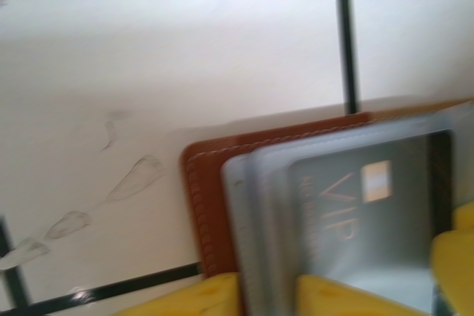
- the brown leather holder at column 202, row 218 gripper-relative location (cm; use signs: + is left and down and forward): +1.8, -2.2, +0.3
